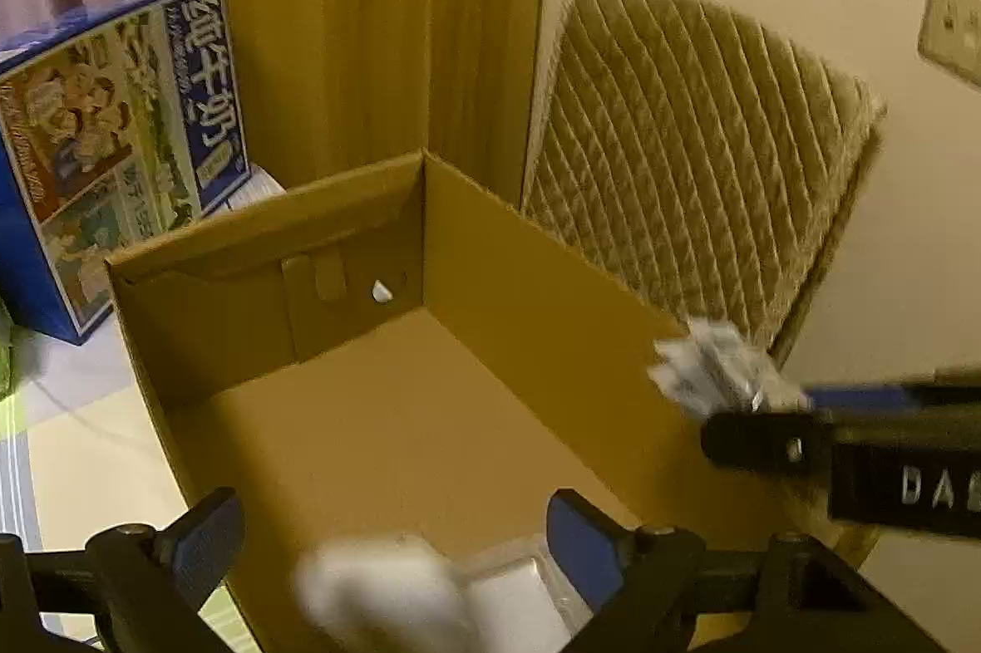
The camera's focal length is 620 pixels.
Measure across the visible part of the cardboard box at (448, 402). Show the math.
Physical size ≈ 23.3 cm
Edges: (378, 165), (491, 546)
Apparent size = √((491 - 378)² + (546 - 165)²) = 397 px
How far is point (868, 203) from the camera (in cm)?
51.7
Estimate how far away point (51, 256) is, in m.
0.393
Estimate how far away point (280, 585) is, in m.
0.304
